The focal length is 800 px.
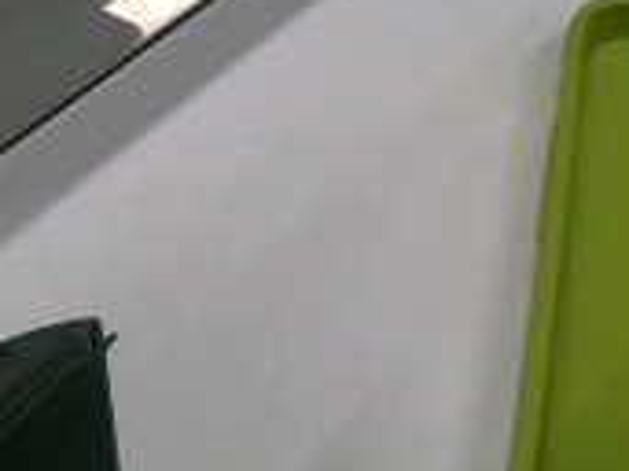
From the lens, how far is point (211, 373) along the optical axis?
147 mm

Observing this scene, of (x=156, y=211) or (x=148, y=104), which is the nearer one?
(x=156, y=211)

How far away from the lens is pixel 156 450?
0.139 m

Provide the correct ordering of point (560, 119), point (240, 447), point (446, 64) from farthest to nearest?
point (446, 64)
point (560, 119)
point (240, 447)

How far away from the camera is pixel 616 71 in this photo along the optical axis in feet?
0.578

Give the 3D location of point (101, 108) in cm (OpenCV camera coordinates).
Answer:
(-4.9, -2.9, 19.6)

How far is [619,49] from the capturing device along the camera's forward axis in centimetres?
18.1

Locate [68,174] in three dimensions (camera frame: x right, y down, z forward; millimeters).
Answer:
(-54, -13, 184)

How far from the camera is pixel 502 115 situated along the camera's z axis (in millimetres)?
177

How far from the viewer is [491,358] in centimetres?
14.0

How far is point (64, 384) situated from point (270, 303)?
76mm

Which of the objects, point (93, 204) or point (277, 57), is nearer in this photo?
point (93, 204)

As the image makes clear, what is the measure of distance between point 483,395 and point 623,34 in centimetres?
9.8

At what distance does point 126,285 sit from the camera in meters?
0.163

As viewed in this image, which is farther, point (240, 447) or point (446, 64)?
point (446, 64)

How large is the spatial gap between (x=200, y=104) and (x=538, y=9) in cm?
8.6

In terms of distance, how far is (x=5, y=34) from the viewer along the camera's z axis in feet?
0.710

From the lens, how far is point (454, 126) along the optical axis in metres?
0.177

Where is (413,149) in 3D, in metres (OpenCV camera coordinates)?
(0.022, -0.019, 0.174)

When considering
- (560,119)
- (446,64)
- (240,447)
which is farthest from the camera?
(446,64)

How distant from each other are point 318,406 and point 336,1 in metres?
0.114

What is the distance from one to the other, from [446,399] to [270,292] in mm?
41

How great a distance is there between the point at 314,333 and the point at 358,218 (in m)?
0.028
